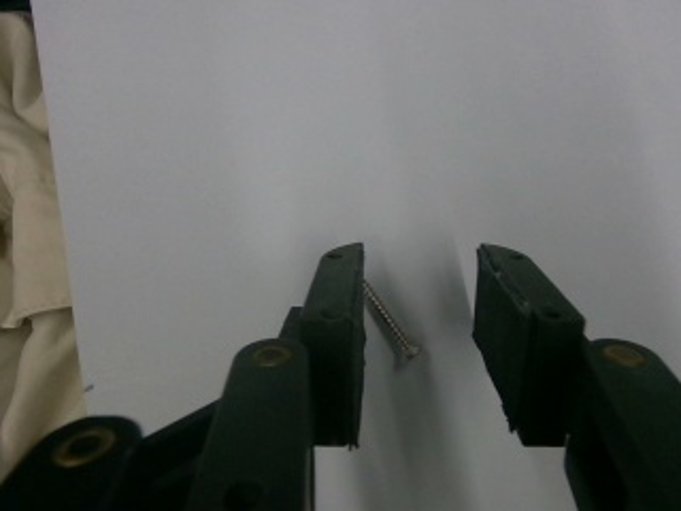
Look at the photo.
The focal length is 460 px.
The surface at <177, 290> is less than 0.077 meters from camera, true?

no

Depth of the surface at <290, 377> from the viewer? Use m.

approx. 0.066 meters

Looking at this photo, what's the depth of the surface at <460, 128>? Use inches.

approx. 4.7 inches

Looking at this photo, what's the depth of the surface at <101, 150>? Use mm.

approx. 128 millimeters

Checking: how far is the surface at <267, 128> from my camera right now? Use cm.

approx. 12.4 centimeters

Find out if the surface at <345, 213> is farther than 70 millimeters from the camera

yes

